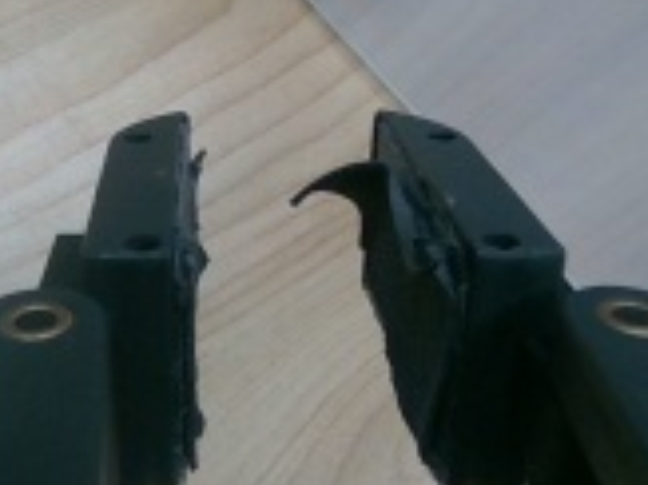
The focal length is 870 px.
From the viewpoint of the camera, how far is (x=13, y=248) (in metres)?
0.181

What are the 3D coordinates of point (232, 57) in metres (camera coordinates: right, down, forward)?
(-0.024, -0.048, 0.222)

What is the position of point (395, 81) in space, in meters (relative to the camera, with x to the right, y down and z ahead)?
(0.018, -0.042, 0.226)

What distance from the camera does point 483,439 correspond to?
89mm

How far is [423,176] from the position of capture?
0.097m

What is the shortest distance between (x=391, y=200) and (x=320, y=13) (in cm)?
14.4

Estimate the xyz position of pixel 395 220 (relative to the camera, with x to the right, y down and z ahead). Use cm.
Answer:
(0.8, -0.3, 10.0)

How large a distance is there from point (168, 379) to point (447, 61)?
144 mm

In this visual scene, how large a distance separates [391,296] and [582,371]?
0.034 metres

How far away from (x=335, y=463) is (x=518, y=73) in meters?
0.094

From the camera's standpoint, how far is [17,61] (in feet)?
0.661

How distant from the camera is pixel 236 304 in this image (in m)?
0.192

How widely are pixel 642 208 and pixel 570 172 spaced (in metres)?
0.017

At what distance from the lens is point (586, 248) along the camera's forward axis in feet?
0.692

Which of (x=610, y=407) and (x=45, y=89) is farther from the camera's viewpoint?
(x=45, y=89)

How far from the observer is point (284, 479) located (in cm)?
17.8

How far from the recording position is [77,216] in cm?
18.9

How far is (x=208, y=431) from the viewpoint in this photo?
0.583 feet

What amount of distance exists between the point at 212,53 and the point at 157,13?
1.8cm
